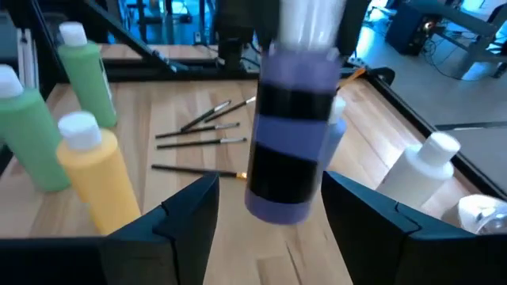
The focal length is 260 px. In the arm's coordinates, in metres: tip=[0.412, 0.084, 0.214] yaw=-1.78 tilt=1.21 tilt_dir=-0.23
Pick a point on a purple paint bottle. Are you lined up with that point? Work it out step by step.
Purple paint bottle: at (299, 70)
Where the gripper would land if lowered straight down: (277, 184)
Offset right in the image ~ 0.003 m
Offset up in the image ~ 0.015 m
Image right, in the arm's axes = (cos(yaw), sin(yaw)) = (cos(-1.78), sin(-1.78)) = (-0.208, -0.978)
Image up, in the arm's axes = (-sin(yaw), cos(yaw)) = (0.978, -0.208)
Move = offset right * image right + offset up * image up = 0.003 * (-0.208, -0.978) + 0.015 * (0.978, -0.208) = (0.014, -0.006) m
Goal = tip + move = (0.412, 0.084) + (0.014, -0.006) = (0.426, 0.078) m
Length of the move = sqrt(0.014**2 + (-0.006)**2) = 0.015 m
Lined up (within 0.02 m)? 0.015 < 0.02, so yes
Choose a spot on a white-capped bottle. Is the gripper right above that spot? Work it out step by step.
White-capped bottle: at (421, 170)
Where the gripper would land if lowered straight down: (277, 184)
Offset right in the image ~ 0.164 m
Offset up in the image ~ 0.106 m
Image right, in the arm's axes = (cos(yaw), sin(yaw)) = (cos(-1.78), sin(-1.78)) = (-0.208, -0.978)
Image up, in the arm's axes = (-sin(yaw), cos(yaw)) = (0.978, -0.208)
Move = offset right * image right + offset up * image up = 0.164 * (-0.208, -0.978) + 0.106 * (0.978, -0.208) = (0.070, -0.182) m
Goal = tip + move = (0.412, 0.084) + (0.070, -0.182) = (0.482, -0.098) m
Length of the move = sqrt(0.070**2 + (-0.182)**2) = 0.195 m
Lined up (within 0.02 m)? 0.195 >= 0.02, so no
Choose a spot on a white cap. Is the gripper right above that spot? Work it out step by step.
White cap: at (78, 127)
Where the gripper would land if lowered straight down: (277, 184)
Offset right in the image ~ -0.152 m
Offset up in the image ~ 0.095 m
Image right, in the arm's axes = (cos(yaw), sin(yaw)) = (cos(-1.78), sin(-1.78)) = (-0.208, -0.978)
Image up, in the arm's axes = (-sin(yaw), cos(yaw)) = (0.978, -0.208)
Move = offset right * image right + offset up * image up = -0.152 * (-0.208, -0.978) + 0.095 * (0.978, -0.208) = (0.125, 0.129) m
Goal = tip + move = (0.412, 0.084) + (0.125, 0.129) = (0.537, 0.213) m
Length of the move = sqrt(0.125**2 + 0.129**2) = 0.180 m
Lined up (within 0.02 m)? 0.180 >= 0.02, so no
